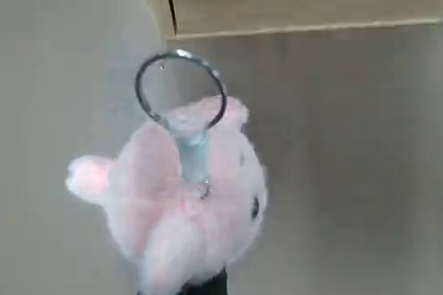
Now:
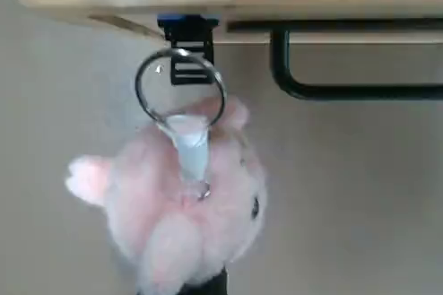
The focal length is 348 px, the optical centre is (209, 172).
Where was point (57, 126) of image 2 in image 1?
[64, 127]
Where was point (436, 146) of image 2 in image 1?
[439, 123]
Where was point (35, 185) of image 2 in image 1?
[40, 189]
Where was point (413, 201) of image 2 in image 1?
[426, 181]
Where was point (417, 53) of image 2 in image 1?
[406, 34]
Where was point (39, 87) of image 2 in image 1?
[46, 88]
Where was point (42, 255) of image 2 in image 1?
[46, 268]
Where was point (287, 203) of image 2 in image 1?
[299, 192]
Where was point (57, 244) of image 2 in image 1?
[62, 254]
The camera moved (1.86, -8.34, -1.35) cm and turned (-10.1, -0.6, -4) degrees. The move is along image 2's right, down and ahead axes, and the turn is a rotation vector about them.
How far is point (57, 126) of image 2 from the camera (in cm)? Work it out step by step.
Match in image 1: (64, 127)
Lens distortion: small
With the camera's turn undone = (64, 127) rotated by (10.1, 0.6, 4) degrees = (68, 52)
Shift in y = 52 - 126 = -74 px
Pixels from centre = 52 - 172 = -120 px
Depth = (focal length * move down - pixels from centre * move ahead) / shift = (348 * (-8.34) - (-120) * (-1.35)) / (-74) = (-2902.32 - 162) / (-74) = -3064.32 / (-74) = 41.4 cm
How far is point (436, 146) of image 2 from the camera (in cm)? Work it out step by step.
Match in image 1: (439, 123)
Lens distortion: small
With the camera's turn undone = (439, 123) rotated by (10.1, 0.6, 4) degrees = (458, 75)
Shift in y = 75 - 146 = -71 px
Pixels from centre = 75 - 172 = -97 px
Depth = (focal length * move down - pixels from centre * move ahead) / shift = (348 * (-8.34) - (-97) * (-1.35)) / (-71) = (-2902.32 - 130.95) / (-71) = -3033.27 / (-71) = 42.7 cm
